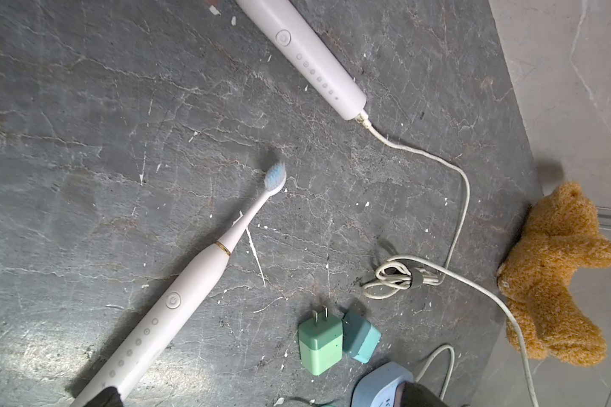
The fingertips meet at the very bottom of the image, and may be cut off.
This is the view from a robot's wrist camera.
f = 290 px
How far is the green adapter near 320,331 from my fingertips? 19.1 cm from the fingertips.
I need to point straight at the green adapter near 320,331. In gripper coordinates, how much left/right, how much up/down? Move 5.5 cm right and 10.6 cm down.
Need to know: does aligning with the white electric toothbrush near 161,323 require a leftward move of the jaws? Yes
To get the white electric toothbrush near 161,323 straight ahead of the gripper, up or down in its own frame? Go down.
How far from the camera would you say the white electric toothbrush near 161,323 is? Roughly 18.8 cm from the viewpoint.
